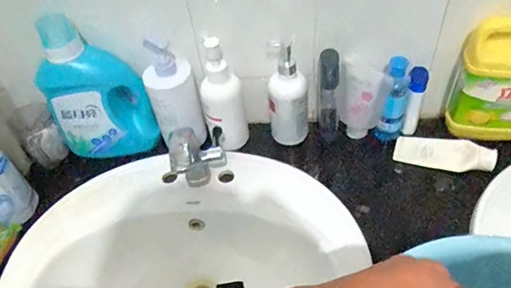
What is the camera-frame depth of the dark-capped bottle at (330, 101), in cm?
71.9
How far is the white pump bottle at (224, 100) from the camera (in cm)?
69.7
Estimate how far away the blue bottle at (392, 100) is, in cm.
70.3
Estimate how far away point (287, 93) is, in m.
0.686
